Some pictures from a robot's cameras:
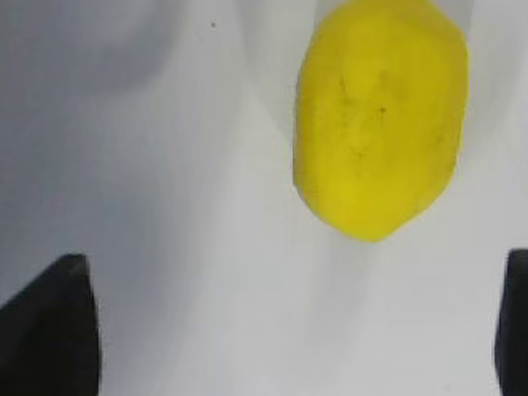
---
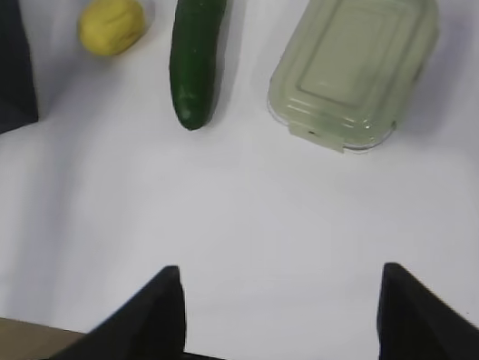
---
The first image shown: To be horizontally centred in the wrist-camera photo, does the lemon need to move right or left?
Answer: left
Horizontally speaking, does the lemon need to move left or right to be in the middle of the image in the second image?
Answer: right
